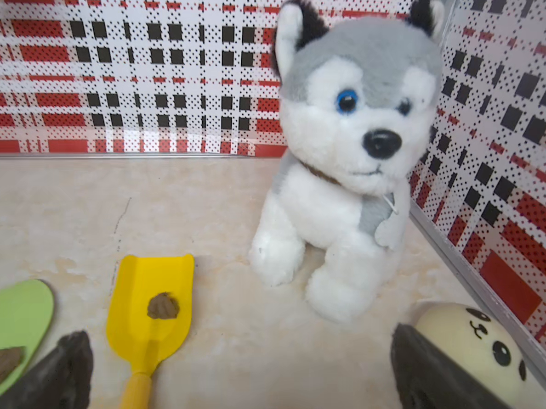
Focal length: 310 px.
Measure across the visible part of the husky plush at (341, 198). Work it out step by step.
True size: about 22.3 cm
Edges: (328, 318), (362, 18)
Apparent size = sqrt((362 - 328)^2 + (318 - 18)^2) = 302 px
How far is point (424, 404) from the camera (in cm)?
8.4
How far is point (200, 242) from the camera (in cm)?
34.6
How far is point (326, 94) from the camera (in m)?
0.203
